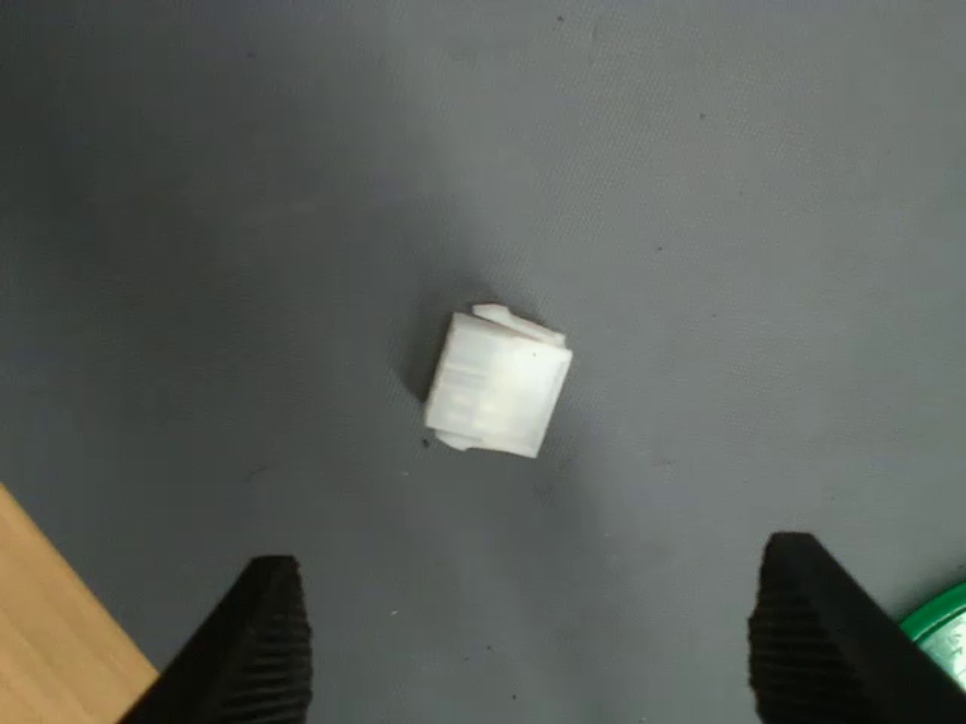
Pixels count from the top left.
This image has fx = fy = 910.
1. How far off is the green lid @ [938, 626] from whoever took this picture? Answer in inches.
8.5
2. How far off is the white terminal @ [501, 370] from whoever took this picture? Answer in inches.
6.9
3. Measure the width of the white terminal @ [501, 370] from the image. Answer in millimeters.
24
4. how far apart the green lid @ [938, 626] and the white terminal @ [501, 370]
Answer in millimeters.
125
